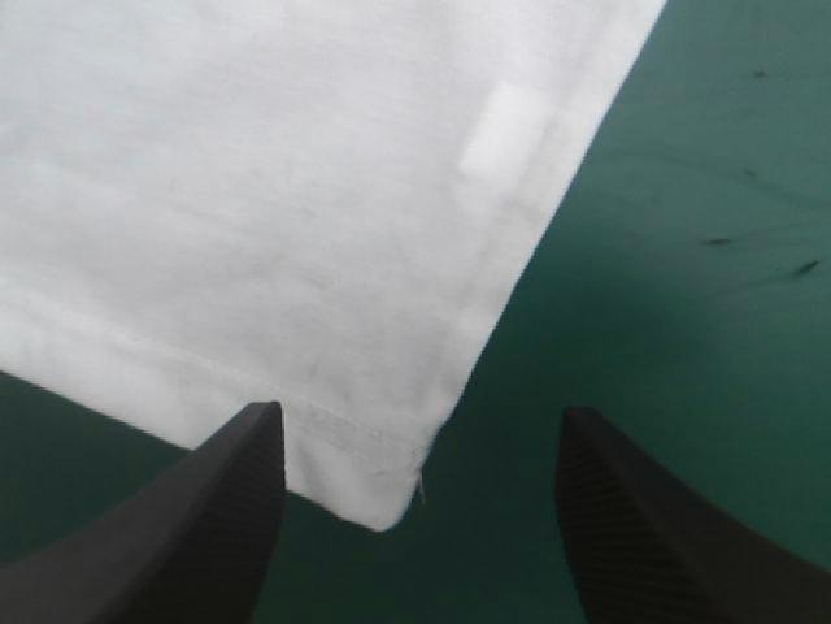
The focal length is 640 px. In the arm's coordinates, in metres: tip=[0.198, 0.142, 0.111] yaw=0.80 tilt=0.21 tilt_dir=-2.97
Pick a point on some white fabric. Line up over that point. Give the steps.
White fabric: at (287, 200)
Going straight down, the gripper lands at: (439, 393)
Gap right in the image ≈ -0.035 m
Gap up in the image ≈ 0.044 m
Image right, in the arm's axes = (cos(yaw), sin(yaw)) = (cos(0.80), sin(0.80)) = (0.697, 0.717)
Image up, in the arm's axes = (-sin(yaw), cos(yaw)) = (-0.717, 0.697)
Move = gap right * image right + gap up * image up = -0.035 * (0.697, 0.717) + 0.044 * (-0.717, 0.697) = (-0.056, 0.006) m
New position = tip + move = (0.198, 0.142) + (-0.056, 0.006) = (0.142, 0.148) m
Length of the move = sqrt((-0.056)^2 + 0.006^2) = 0.056 m
Lined up before moving (within 0.02 m)? 0.056 >= 0.02, so no
